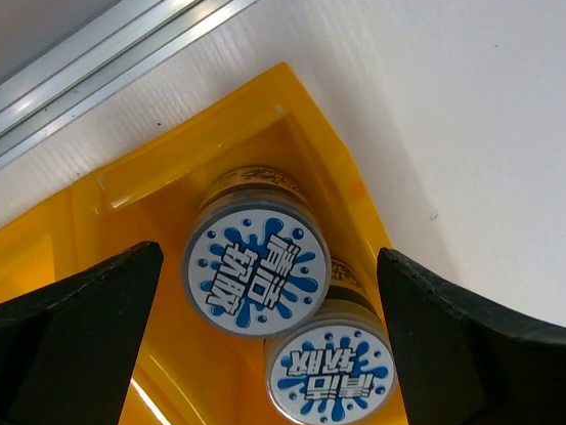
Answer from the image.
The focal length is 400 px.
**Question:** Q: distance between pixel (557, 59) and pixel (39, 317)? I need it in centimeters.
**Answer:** approx 26.8 centimeters

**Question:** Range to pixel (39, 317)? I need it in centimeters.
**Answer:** Somewhere near 8.0 centimeters.

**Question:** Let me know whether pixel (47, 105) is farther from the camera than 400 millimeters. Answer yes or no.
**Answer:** No

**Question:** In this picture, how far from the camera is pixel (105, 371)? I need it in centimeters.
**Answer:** 10.8 centimeters, roughly.

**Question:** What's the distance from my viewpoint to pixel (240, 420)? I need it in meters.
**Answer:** The camera is 0.204 meters from pixel (240, 420).

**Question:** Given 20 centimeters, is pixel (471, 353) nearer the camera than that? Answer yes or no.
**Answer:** Yes

